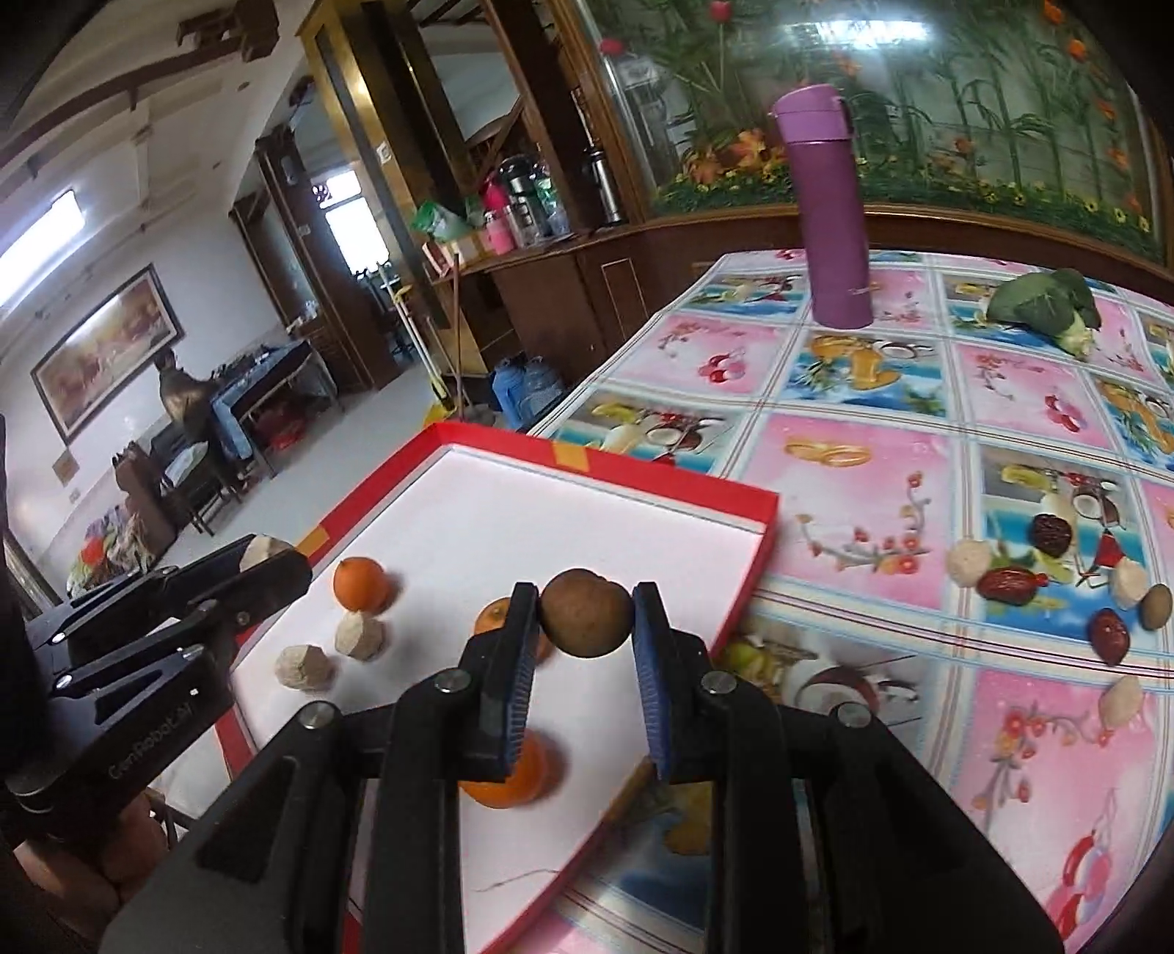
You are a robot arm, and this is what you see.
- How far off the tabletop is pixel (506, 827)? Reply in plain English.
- It's 0 millimeters up.
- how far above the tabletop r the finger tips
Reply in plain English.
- The drop is 63 millimeters.
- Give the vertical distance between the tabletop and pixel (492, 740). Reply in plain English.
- It's 99 millimeters up.
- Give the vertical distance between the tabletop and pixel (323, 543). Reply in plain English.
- Its height is 16 millimeters.
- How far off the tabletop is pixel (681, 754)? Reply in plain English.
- Its height is 91 millimeters.
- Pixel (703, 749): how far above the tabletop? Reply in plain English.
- Its height is 89 millimeters.
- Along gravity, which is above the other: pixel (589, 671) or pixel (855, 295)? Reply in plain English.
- Pixel (855, 295) is higher.
